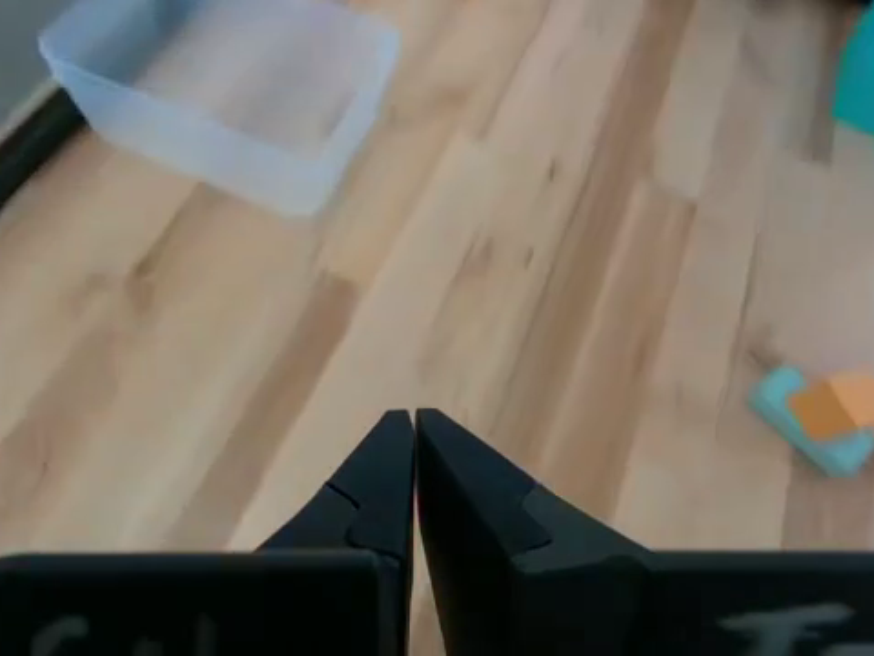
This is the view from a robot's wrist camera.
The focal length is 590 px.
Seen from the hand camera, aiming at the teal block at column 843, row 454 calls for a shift down.
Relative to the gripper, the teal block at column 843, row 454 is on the right.
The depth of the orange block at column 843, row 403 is 30.4 cm.
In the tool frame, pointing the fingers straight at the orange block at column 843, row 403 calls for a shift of 24.3 cm right and 8.2 cm down.
